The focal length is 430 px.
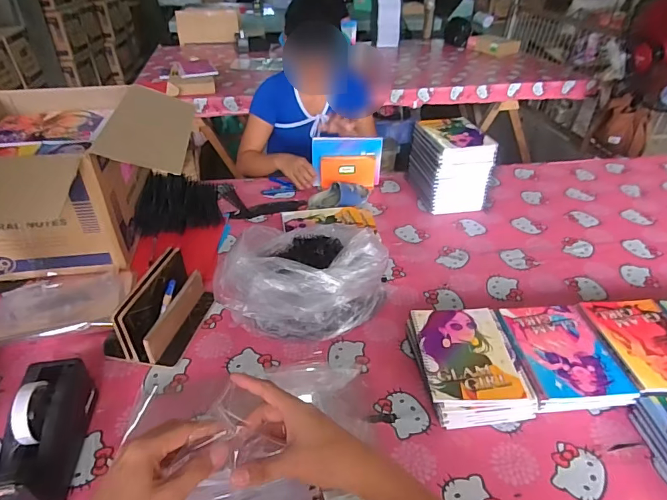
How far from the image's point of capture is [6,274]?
0.961 meters

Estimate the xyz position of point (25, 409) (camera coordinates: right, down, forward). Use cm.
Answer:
(-41.7, 21.5, 58.4)

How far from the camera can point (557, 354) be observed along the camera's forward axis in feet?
2.464

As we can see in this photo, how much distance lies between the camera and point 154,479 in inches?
14.48

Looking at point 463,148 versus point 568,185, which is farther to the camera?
point 568,185

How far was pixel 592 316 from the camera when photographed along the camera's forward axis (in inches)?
32.68

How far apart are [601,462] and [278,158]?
3.533 ft

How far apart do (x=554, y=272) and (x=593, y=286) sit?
84mm

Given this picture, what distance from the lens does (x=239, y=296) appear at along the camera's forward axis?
2.456 ft

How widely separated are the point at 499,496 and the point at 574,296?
52.0cm

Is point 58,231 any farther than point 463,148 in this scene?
No

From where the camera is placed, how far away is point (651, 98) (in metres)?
2.126

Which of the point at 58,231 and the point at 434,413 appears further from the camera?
the point at 58,231

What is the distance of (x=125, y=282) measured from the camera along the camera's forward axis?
97.3 centimetres

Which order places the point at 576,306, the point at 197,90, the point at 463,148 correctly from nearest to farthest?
the point at 576,306, the point at 463,148, the point at 197,90

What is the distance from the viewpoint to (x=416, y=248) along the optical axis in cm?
109.7

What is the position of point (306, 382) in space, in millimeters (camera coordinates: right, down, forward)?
(-48, 233, 767)

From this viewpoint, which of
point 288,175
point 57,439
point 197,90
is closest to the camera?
point 57,439

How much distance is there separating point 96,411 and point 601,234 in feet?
4.011

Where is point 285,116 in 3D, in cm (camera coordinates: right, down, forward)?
(-16.2, -45.1, 146.2)

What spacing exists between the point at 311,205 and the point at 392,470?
916mm

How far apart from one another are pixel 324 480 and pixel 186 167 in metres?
2.483

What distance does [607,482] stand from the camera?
0.630 m
